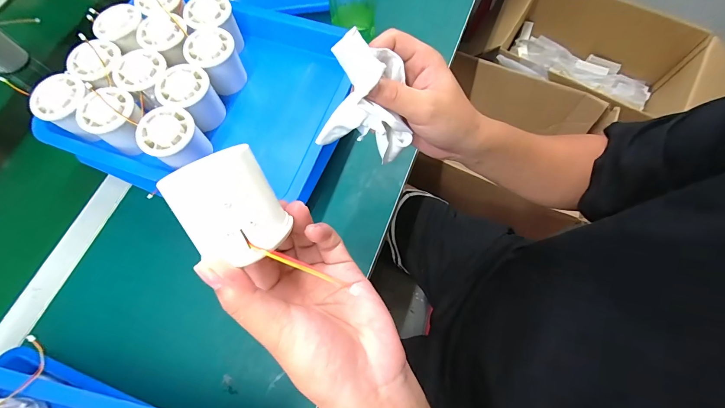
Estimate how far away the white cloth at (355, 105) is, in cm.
26.7
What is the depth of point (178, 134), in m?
0.321
